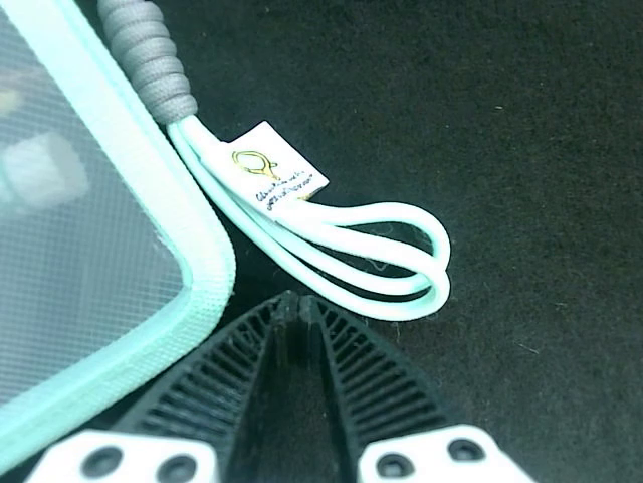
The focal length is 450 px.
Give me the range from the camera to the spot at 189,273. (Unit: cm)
11.4 cm

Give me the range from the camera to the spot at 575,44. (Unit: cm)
16.3 cm

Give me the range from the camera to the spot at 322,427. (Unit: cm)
14.0 cm

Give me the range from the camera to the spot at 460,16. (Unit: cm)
16.3 cm

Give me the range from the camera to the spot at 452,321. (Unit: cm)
14.7 cm

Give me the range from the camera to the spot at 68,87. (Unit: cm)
10.4 cm

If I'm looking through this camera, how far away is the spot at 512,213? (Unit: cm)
15.3 cm

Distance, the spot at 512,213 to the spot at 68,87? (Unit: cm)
13.3 cm

